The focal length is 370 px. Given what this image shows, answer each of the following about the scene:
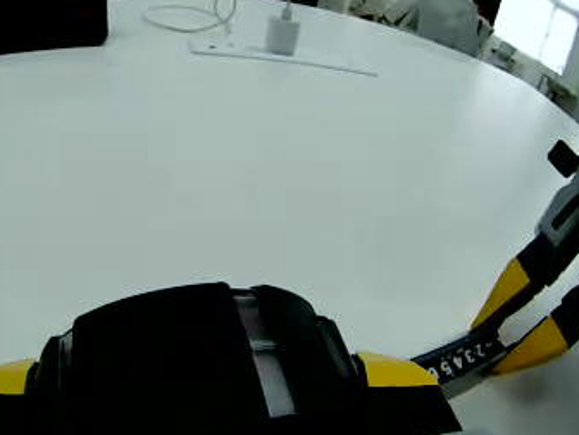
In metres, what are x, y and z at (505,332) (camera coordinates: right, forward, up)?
(0.144, 0.201, -0.075)

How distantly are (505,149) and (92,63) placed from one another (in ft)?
1.875

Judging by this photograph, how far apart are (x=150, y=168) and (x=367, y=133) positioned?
0.225m

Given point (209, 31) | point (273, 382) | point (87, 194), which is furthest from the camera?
point (209, 31)

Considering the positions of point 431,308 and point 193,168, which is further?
point 193,168

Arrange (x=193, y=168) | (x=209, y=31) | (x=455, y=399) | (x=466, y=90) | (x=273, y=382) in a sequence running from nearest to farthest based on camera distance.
(x=273, y=382) < (x=455, y=399) < (x=193, y=168) < (x=209, y=31) < (x=466, y=90)

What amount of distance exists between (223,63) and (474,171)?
32.5cm

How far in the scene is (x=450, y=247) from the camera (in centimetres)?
25.7

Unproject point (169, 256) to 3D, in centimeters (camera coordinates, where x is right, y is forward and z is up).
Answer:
(-6.1, 18.2, -2.1)

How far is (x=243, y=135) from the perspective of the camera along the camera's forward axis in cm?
29.2

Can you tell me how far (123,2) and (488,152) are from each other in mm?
721

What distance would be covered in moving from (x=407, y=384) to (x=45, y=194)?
20.9 centimetres

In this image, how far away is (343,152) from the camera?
31.6 centimetres

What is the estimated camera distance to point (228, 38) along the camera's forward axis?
1.661 ft

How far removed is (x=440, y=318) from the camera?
0.202 meters

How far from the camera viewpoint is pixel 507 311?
0.186m

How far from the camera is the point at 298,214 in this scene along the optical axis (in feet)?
0.775

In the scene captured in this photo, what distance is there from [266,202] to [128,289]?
0.107 meters

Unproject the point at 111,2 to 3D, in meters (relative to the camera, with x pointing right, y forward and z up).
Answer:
(-0.350, 0.593, 0.442)

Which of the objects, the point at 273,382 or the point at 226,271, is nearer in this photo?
the point at 273,382

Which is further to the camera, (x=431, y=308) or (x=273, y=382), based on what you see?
(x=431, y=308)

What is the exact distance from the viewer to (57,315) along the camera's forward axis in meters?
0.136

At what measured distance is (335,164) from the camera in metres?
0.297
